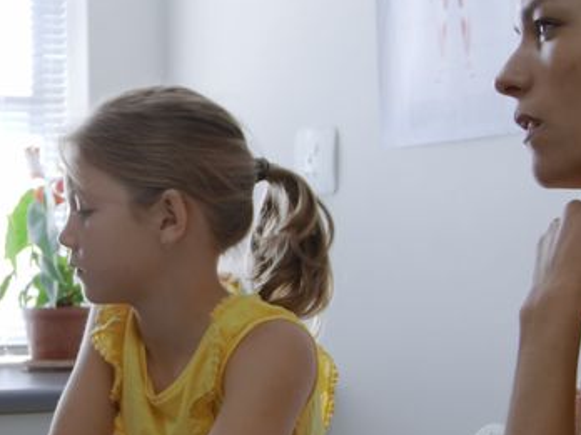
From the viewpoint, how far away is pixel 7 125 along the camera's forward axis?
10.7 feet

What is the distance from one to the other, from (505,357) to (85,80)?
1343mm

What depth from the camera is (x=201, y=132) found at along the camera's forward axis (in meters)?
1.71

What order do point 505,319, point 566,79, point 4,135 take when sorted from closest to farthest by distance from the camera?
point 566,79 → point 505,319 → point 4,135

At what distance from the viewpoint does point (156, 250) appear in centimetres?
165

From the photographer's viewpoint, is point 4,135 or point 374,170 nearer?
point 374,170

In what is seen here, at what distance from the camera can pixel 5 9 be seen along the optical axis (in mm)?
3277

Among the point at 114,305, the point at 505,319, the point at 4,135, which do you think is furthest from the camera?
the point at 4,135

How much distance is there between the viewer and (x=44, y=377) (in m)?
2.72

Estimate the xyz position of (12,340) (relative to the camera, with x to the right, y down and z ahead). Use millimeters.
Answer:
(-647, 289, 3198)

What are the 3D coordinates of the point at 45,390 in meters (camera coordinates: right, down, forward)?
(-0.44, 0.32, 2.49)

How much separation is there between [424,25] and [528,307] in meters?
1.54

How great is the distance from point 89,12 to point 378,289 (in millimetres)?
1060

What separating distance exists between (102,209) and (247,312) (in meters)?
0.23

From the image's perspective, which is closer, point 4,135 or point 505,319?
point 505,319

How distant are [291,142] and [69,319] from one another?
594 millimetres

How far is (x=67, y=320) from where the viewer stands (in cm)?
281

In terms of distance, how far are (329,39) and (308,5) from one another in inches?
4.4

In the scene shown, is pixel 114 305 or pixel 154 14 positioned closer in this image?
pixel 114 305

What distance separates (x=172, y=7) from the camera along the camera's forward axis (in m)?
3.38

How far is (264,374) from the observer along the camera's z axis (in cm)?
145

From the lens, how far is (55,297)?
2844 mm

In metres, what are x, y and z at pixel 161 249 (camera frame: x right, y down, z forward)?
(-0.15, 0.04, 1.66)
